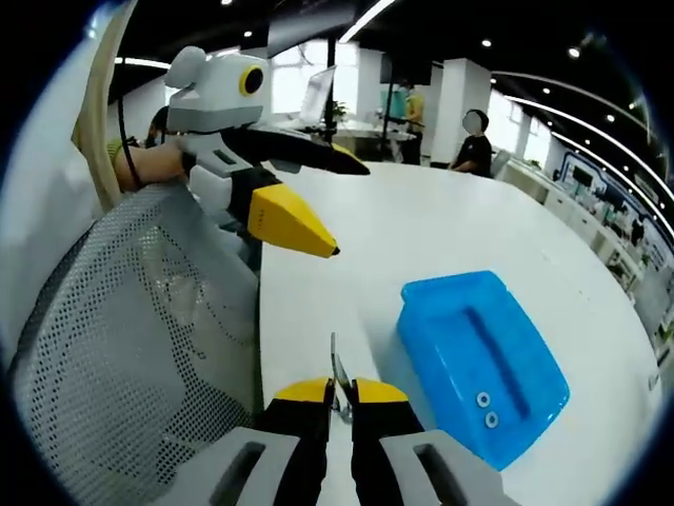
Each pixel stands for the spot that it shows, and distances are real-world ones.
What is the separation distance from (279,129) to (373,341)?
0.717 feet

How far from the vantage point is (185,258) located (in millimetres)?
162

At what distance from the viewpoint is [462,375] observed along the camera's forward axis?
16.5 centimetres

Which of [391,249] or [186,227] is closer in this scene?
[186,227]

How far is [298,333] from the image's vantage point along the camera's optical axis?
0.20 metres

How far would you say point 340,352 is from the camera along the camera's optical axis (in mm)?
187

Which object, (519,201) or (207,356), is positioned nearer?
(207,356)

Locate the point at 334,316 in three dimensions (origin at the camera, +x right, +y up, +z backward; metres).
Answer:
(-0.006, -0.047, -0.217)

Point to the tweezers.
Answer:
(335,364)

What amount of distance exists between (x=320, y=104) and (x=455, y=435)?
0.86 metres

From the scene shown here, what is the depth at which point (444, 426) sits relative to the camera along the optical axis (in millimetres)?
122

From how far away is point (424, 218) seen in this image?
1.295 ft

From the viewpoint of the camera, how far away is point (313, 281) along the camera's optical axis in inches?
9.91

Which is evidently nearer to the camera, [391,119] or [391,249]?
[391,249]

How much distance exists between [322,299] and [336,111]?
10.117 feet

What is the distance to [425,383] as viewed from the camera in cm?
15.4

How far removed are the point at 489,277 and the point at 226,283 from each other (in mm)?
273

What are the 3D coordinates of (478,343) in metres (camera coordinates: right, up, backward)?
(0.145, -0.077, -0.191)
